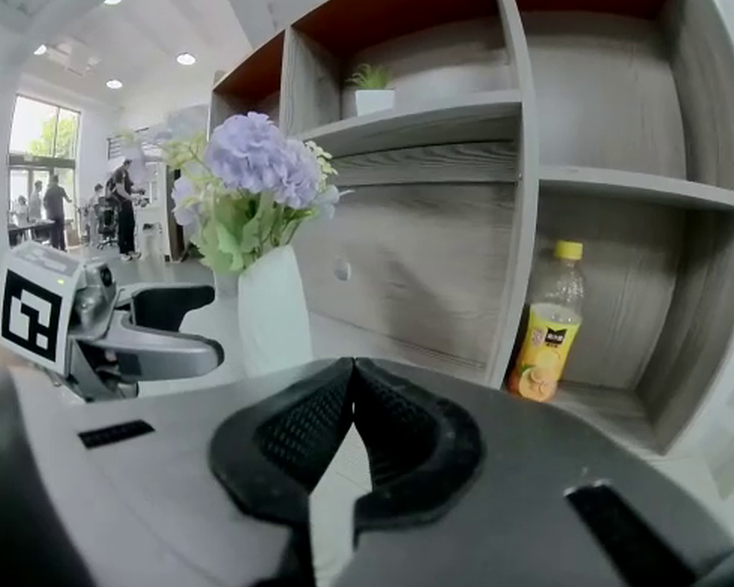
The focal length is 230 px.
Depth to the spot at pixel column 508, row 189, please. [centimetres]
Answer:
roughly 25.1 centimetres
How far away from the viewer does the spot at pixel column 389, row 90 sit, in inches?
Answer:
roughly 8.3 inches
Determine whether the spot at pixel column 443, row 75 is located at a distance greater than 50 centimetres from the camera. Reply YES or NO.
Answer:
NO
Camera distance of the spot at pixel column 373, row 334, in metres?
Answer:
roughly 0.448 metres
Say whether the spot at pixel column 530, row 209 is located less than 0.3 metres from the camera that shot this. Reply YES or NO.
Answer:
YES
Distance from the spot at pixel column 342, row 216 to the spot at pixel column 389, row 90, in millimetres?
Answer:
roughly 234 millimetres
